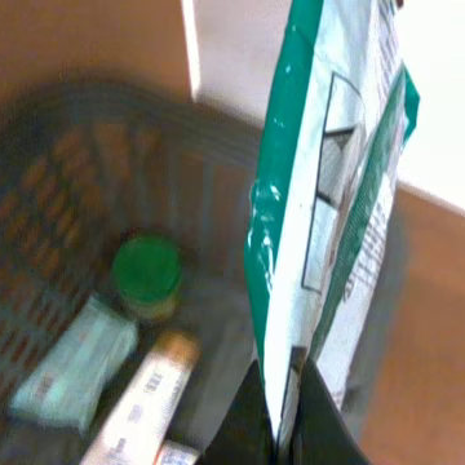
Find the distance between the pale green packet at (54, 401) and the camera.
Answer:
approx. 40.1 centimeters
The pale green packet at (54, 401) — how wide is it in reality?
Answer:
approx. 6.5 centimeters
